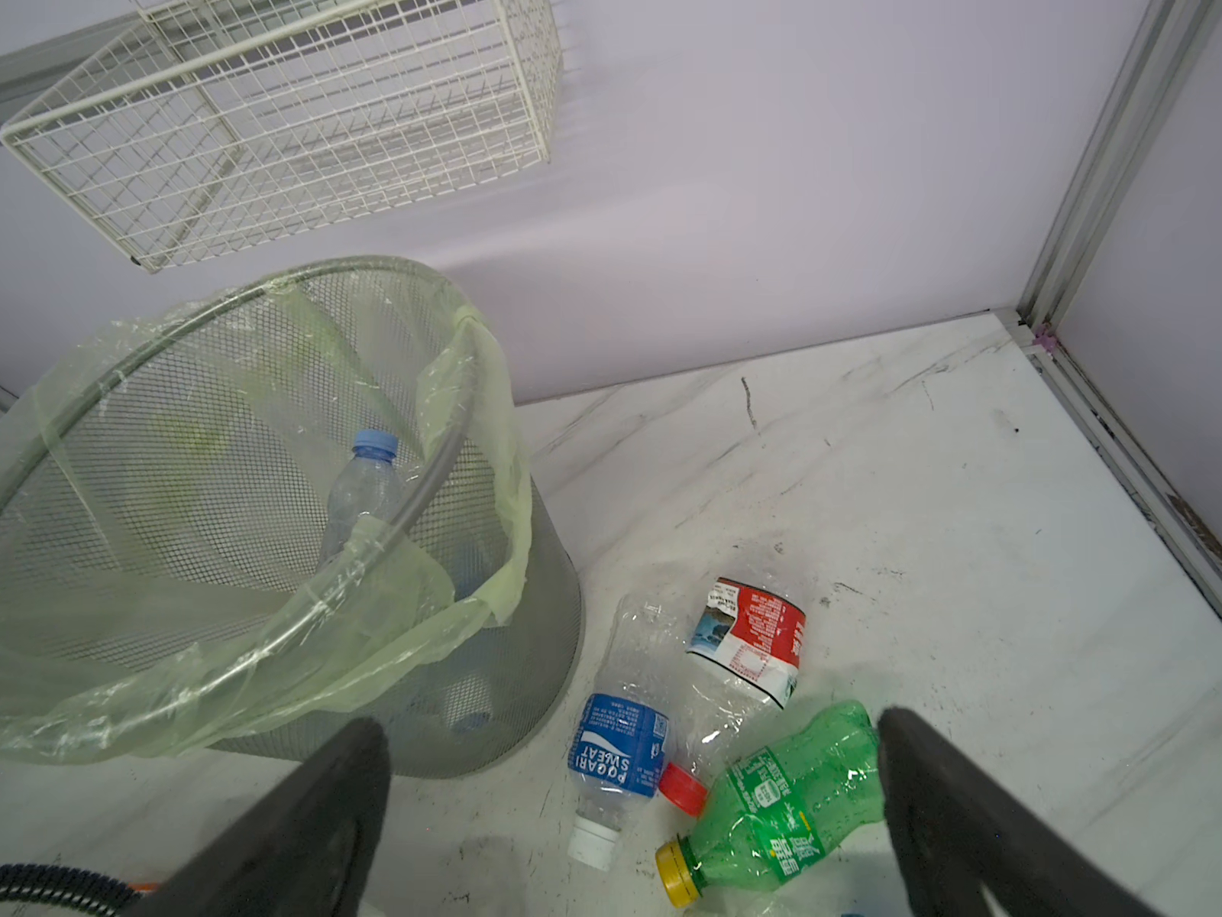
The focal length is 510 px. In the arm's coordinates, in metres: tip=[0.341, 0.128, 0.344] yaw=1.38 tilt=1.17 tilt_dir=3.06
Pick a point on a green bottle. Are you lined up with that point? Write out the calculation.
Green bottle: at (794, 797)
Spot straight below the gripper: (740, 858)
Gap right in the picture ≈ 0.036 m
Gap up in the picture ≈ 0.026 m
Picture right, in the arm's axes = (cos(yaw), sin(yaw)) = (cos(1.38), sin(1.38)) = (0.190, 0.982)
Picture up, in the arm's axes = (-sin(yaw), cos(yaw)) = (-0.982, 0.190)
Move = gap right × picture right + gap up × picture up = 0.036 × (0.190, 0.982) + 0.026 × (-0.982, 0.190) = (-0.019, 0.040) m
Goal = tip + move = (0.341, 0.128) + (-0.019, 0.040) = (0.322, 0.168) m
Distance to move = √((-0.019)² + 0.040²) = 0.044 m
Lined up (within 0.02 m)? 0.044 ≥ 0.02, so no
